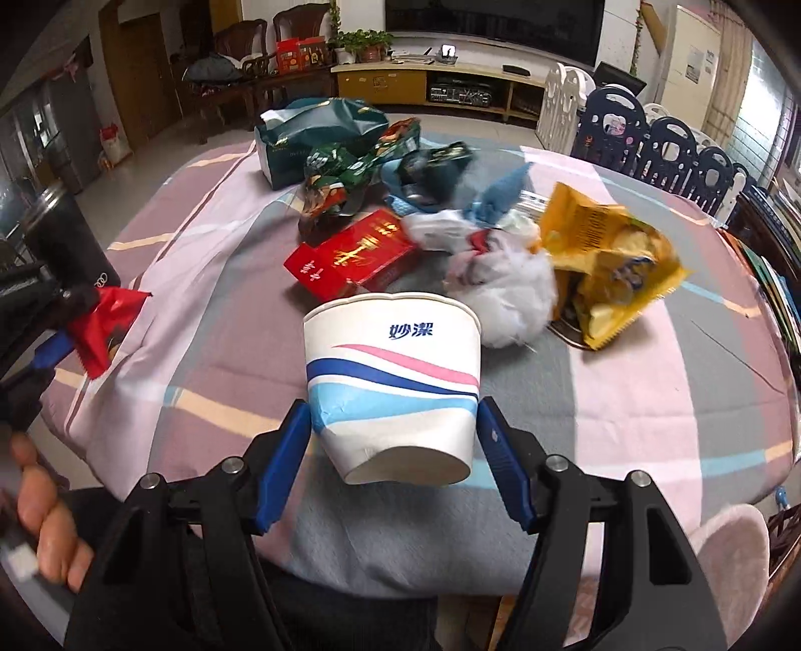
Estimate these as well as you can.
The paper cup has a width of 6.7 cm.
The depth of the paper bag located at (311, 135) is 29.5 cm.
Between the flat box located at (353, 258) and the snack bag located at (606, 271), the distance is 18.3 cm.
